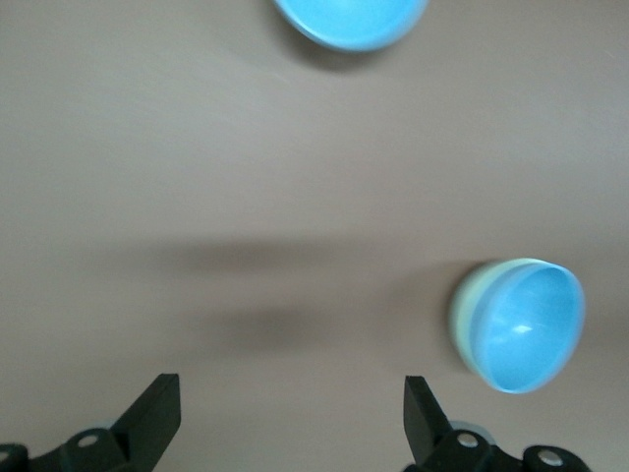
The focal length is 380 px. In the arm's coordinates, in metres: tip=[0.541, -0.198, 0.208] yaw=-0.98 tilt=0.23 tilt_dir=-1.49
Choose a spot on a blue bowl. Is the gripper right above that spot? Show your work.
Blue bowl: pixel (346, 25)
Spot straight below the gripper: (261, 261)
Error right in the image ≈ 0.085 m
Error up in the image ≈ 0.213 m
Image right, in the arm's axes = (cos(yaw), sin(yaw)) = (cos(-0.98), sin(-0.98)) = (0.557, -0.830)
Image up, in the arm's axes = (-sin(yaw), cos(yaw)) = (0.830, 0.557)
Move = error right * image right + error up * image up = 0.085 * (0.557, -0.830) + 0.213 * (0.830, 0.557) = (0.224, 0.048) m
New position = tip + move = (0.541, -0.198) + (0.224, 0.048) = (0.765, -0.150) m
Length of the move = sqrt(0.224^2 + 0.048^2) = 0.229 m
Lined up (within 0.02 m)? 0.229 >= 0.02, so no
